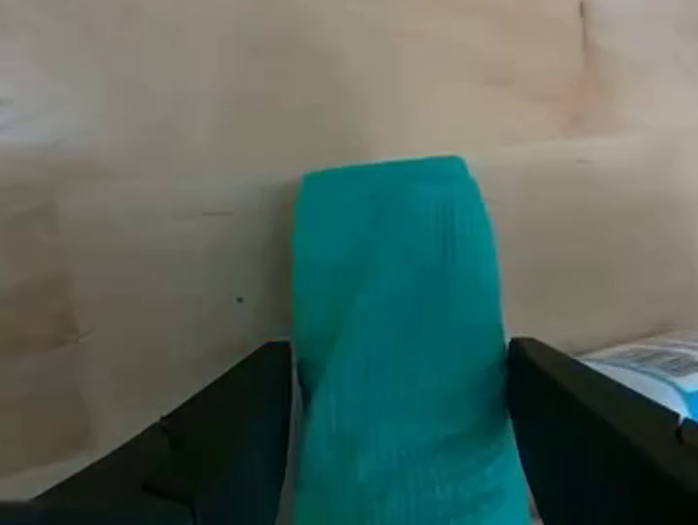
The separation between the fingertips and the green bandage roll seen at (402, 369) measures 1.0 cm.
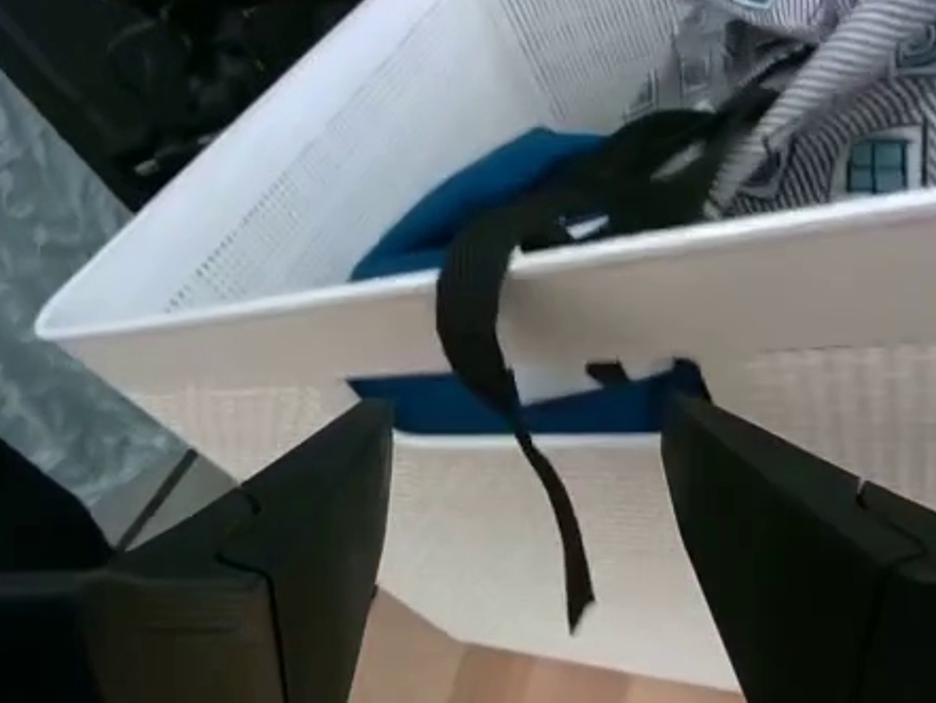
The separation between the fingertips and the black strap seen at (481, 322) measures 2.1 cm.
